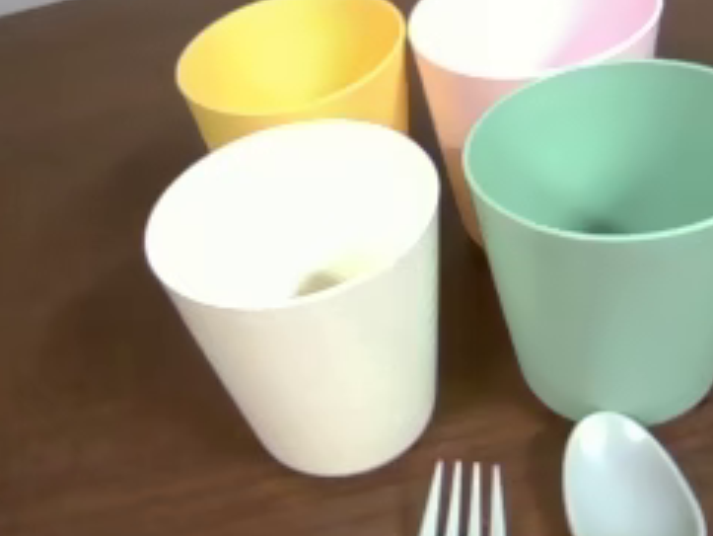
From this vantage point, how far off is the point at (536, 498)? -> The camera is 26.9 centimeters from the point at (536, 498).
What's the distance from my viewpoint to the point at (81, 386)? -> Approximately 33.8 centimeters.
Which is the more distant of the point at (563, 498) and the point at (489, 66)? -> The point at (489, 66) sits farther back.
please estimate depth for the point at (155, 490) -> Close to 29.6 centimeters.
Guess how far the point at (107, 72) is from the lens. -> 51.7 centimeters or so.
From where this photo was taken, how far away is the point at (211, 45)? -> The depth is 33.0 centimeters.
